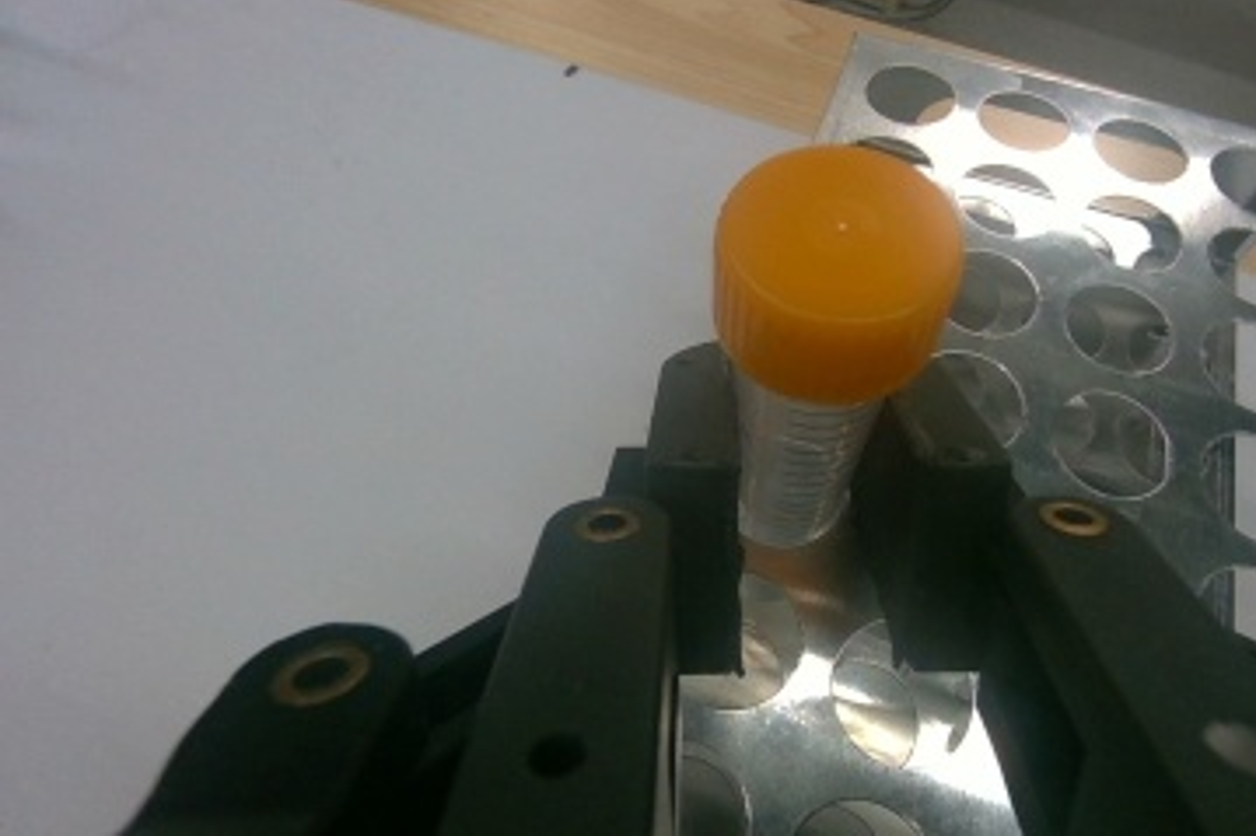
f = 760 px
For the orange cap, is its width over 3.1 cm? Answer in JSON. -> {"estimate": false}
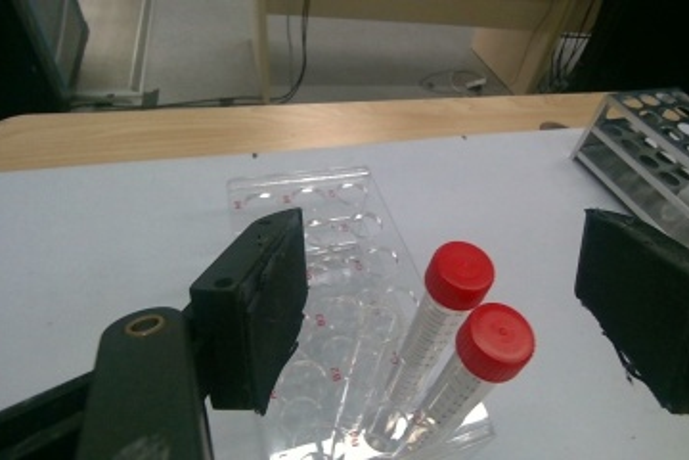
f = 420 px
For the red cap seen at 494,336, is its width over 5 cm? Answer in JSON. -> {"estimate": false}
